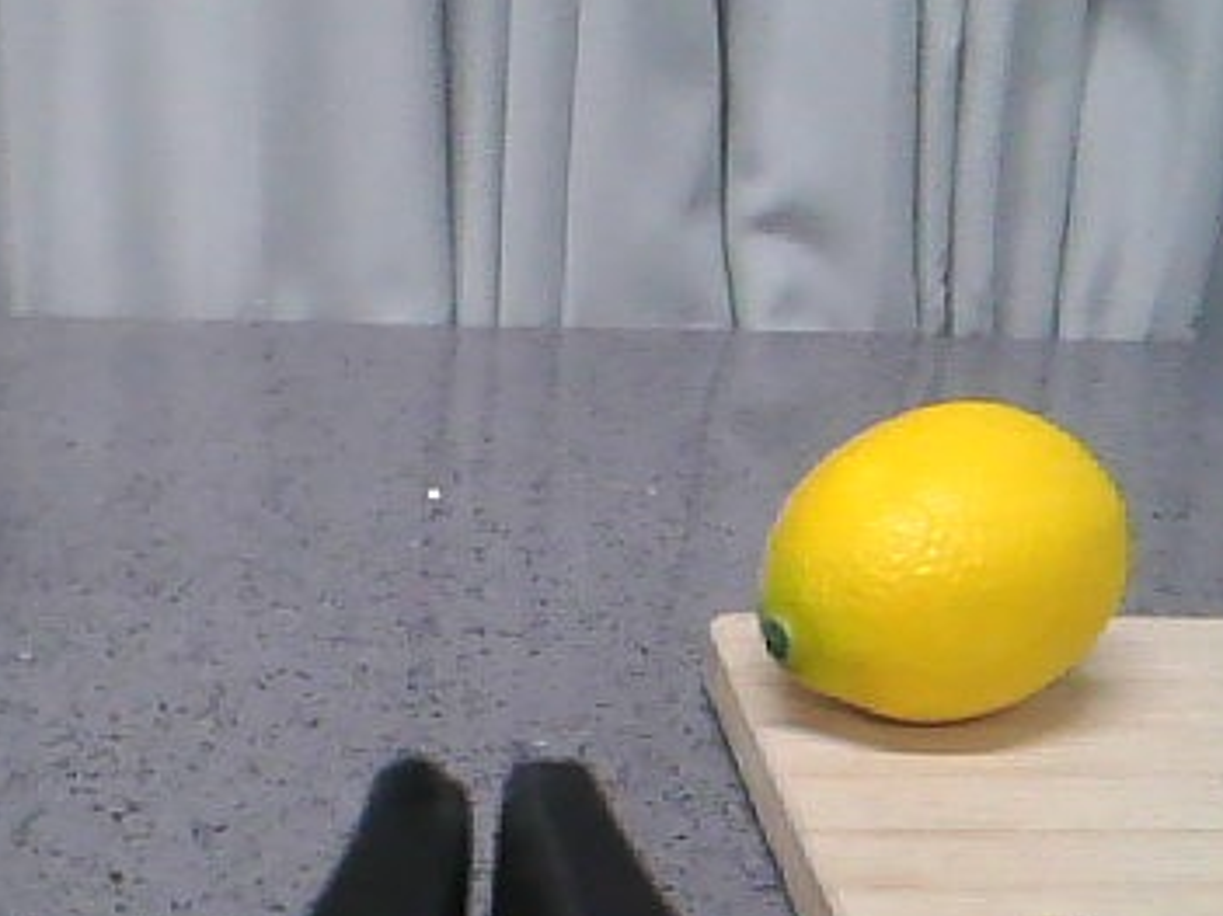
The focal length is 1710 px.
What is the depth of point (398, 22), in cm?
69.8
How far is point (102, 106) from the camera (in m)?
0.718
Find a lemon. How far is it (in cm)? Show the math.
Location: (945, 562)
Edge pixels: (764, 560), (1130, 560)
Size in the image = 1130 − 764 = 366 px
Actual size ≈ 7.8 cm
Depth = focal length × actual size / size in the image = 1710 × 7.8 / 366 = 36.4 cm
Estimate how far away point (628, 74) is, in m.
0.702
